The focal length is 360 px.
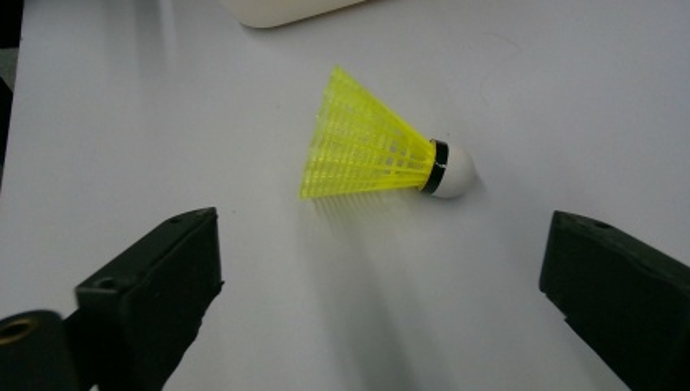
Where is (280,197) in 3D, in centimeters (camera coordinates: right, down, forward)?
(-3.4, 0.1, 19.1)

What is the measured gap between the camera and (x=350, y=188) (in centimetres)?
17.2

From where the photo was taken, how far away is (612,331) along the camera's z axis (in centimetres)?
7.2

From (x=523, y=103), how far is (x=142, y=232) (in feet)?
0.74

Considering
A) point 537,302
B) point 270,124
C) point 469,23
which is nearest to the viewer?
point 537,302

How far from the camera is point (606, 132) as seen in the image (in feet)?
0.63

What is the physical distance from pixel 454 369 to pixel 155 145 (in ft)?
0.67

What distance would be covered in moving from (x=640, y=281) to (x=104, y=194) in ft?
0.78

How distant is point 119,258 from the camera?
0.07 m

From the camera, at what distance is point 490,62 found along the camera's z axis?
222 millimetres

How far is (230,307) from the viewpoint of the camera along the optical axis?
0.547ft

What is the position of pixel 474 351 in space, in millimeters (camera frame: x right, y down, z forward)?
(55, 65, 148)

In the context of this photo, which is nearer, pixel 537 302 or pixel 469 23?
pixel 537 302

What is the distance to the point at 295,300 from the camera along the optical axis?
0.17 meters

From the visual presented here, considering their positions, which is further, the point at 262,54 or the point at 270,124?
the point at 262,54

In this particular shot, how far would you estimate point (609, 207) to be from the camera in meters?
0.17

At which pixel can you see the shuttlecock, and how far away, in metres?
(383, 155), 0.161 metres

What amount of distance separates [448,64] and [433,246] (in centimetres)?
12.3
